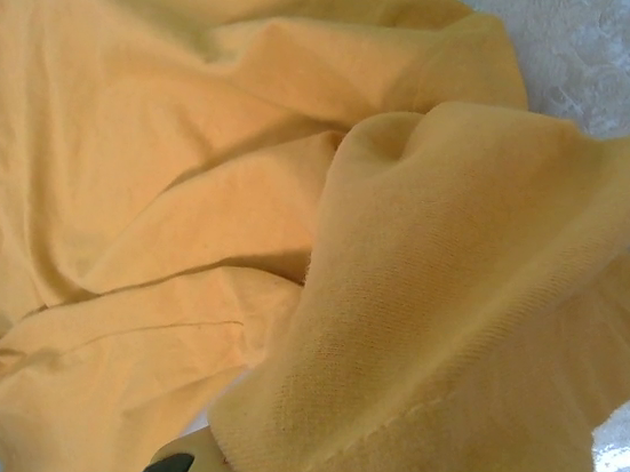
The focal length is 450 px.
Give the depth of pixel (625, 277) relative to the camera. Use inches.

Maybe 5.4 inches.

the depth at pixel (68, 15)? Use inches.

I'd say 13.1 inches.

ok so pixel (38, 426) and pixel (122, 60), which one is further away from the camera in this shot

pixel (38, 426)

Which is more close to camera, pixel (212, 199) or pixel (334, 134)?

pixel (334, 134)

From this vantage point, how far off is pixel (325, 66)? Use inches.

Its depth is about 7.8 inches.

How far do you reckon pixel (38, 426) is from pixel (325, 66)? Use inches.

Just about 15.5 inches.

